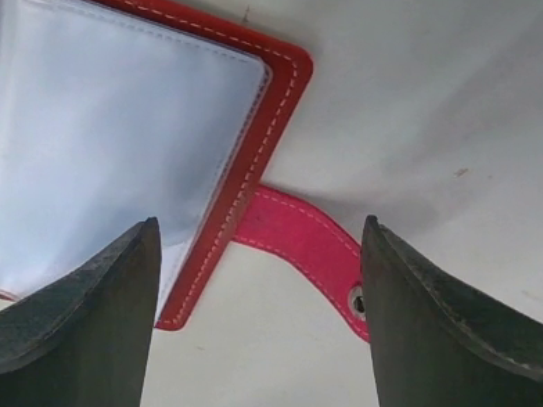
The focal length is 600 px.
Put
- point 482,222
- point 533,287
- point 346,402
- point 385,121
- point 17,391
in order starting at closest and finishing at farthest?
1. point 17,391
2. point 385,121
3. point 482,222
4. point 533,287
5. point 346,402

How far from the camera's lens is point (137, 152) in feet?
0.503

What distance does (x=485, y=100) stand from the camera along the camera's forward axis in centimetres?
15.4

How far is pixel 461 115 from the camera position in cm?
15.6

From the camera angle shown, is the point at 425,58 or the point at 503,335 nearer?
the point at 503,335

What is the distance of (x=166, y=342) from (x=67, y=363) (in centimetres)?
13.0

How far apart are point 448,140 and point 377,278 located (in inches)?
2.06

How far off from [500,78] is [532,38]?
0.012m

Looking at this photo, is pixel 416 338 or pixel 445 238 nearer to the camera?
pixel 416 338

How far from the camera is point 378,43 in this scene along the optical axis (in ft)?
0.465

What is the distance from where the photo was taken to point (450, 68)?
0.147 m

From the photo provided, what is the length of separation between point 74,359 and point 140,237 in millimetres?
49

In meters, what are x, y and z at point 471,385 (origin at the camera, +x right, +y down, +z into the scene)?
(0.024, 0.022, 0.074)

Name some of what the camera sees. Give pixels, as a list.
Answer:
- snap (358, 298)

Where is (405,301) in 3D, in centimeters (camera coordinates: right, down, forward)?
(2.3, 1.7, 10.5)

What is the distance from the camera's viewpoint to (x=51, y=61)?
13.3 centimetres

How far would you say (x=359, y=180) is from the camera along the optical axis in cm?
16.8

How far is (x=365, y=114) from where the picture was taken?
0.154 meters
